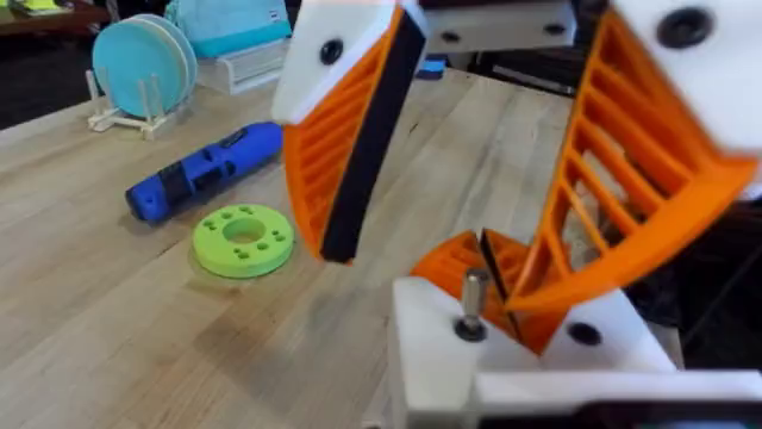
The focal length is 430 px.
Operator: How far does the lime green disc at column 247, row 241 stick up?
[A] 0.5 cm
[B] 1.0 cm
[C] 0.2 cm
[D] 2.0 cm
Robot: [D] 2.0 cm
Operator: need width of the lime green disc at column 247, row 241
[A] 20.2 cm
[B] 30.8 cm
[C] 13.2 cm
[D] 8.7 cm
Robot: [D] 8.7 cm
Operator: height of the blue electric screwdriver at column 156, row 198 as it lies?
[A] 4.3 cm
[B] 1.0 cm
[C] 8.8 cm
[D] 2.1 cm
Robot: [A] 4.3 cm
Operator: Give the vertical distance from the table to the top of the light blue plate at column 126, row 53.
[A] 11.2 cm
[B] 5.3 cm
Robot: [A] 11.2 cm
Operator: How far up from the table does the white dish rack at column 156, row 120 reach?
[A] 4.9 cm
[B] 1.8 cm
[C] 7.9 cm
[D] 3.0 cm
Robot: [A] 4.9 cm
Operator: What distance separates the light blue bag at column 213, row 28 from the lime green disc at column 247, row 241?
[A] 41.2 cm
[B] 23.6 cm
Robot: [A] 41.2 cm
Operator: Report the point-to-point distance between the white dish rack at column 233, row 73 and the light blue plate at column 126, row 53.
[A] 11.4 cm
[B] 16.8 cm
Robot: [B] 16.8 cm
